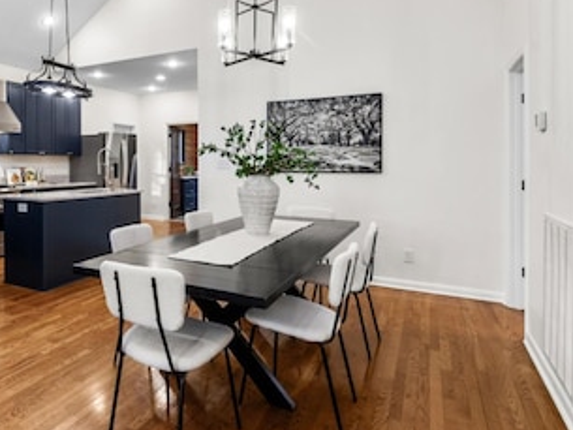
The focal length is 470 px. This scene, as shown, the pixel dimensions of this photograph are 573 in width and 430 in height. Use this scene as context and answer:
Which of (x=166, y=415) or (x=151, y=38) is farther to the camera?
(x=151, y=38)

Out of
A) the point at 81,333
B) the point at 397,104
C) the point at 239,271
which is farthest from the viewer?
the point at 397,104

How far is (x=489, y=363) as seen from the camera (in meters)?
3.26

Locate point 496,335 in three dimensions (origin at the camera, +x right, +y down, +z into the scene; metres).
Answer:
(1.33, 0.79, 3.76)

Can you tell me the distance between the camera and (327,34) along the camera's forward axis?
186 inches

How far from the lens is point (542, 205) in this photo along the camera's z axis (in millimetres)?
3163

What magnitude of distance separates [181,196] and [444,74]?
5.94 meters

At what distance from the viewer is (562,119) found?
2.73 meters

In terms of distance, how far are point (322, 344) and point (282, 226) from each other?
126 cm

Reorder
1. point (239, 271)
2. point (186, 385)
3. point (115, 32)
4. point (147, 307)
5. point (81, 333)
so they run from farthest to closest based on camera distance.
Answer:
point (115, 32) → point (81, 333) → point (186, 385) → point (239, 271) → point (147, 307)

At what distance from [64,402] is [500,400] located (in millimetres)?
2183

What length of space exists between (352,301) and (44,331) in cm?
255

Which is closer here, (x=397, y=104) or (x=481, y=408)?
(x=481, y=408)

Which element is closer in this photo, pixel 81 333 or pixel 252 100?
pixel 81 333

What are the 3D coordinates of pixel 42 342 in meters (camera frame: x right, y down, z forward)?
(-1.62, 0.86, 2.87)

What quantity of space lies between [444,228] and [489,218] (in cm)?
34

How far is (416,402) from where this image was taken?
2673 millimetres

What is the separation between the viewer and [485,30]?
436 cm

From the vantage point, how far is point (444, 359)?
3255 mm

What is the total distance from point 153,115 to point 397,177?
580 centimetres

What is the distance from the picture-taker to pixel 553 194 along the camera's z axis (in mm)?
2920

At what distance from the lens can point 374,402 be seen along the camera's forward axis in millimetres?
2624

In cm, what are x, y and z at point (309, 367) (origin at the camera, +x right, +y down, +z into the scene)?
(8, 88, 296)
